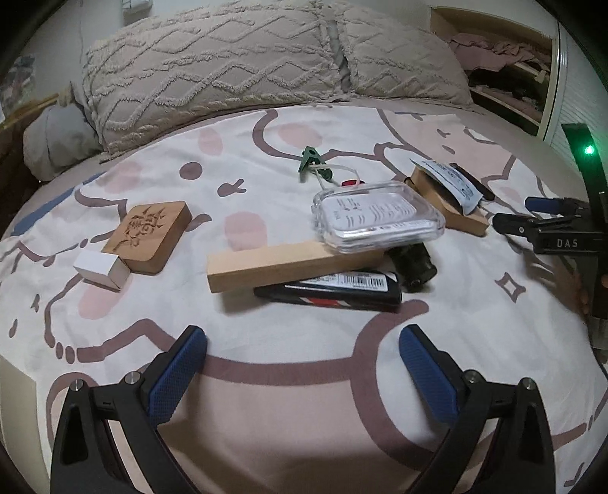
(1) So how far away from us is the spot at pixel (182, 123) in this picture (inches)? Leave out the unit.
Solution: 16.7
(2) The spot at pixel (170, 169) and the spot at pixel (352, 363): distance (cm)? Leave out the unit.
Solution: 24.4
